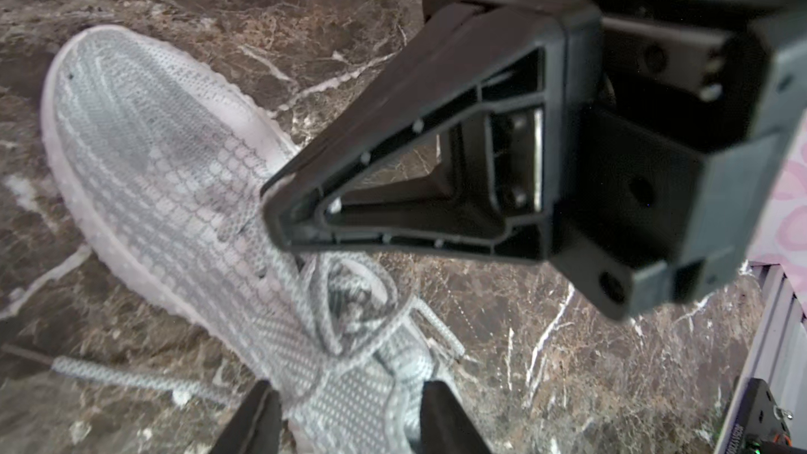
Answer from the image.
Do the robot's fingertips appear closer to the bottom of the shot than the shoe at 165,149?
Yes.
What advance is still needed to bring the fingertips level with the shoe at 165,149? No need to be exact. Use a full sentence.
To be level with the shoe at 165,149, the gripper must still advance 9 centimeters.
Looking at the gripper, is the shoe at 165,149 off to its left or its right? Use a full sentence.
Relative to the gripper, the shoe at 165,149 is on the left.
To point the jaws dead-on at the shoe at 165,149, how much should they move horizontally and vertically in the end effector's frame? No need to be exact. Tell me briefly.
Move the gripper 8 centimeters left and 3 centimeters up.
